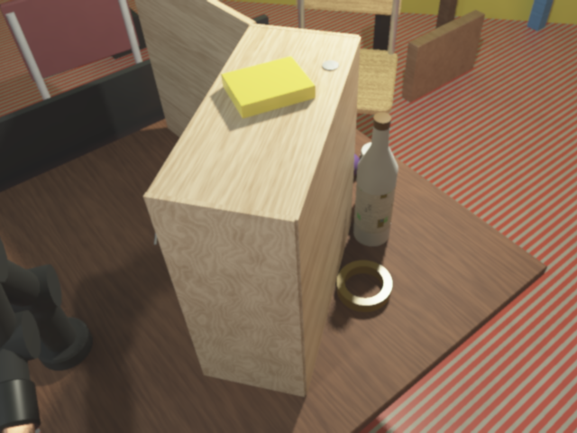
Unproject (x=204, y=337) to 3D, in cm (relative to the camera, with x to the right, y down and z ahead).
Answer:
(-13.0, 18.8, 86.9)

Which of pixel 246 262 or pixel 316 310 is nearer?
pixel 246 262

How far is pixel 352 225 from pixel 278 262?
53.5 cm

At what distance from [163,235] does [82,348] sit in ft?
1.34

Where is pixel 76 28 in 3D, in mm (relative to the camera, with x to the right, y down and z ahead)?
(-774, -686, 2074)

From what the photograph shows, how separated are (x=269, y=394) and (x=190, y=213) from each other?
0.43 m

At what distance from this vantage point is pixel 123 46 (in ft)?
7.28

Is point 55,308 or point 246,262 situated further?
point 55,308

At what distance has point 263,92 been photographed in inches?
29.28

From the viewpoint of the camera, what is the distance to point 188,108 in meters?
1.27

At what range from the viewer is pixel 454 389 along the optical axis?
1.79 meters

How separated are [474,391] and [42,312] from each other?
1394 millimetres

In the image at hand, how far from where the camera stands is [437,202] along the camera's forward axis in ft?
4.01

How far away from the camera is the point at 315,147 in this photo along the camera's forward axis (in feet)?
2.28

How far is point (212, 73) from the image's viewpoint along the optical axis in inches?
43.19

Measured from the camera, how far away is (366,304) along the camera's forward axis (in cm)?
102.3

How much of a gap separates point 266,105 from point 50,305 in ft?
1.51

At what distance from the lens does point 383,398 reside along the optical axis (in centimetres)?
92.4

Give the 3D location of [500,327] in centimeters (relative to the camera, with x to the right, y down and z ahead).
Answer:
(75.2, 39.1, 193.9)

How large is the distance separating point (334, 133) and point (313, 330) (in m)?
0.32
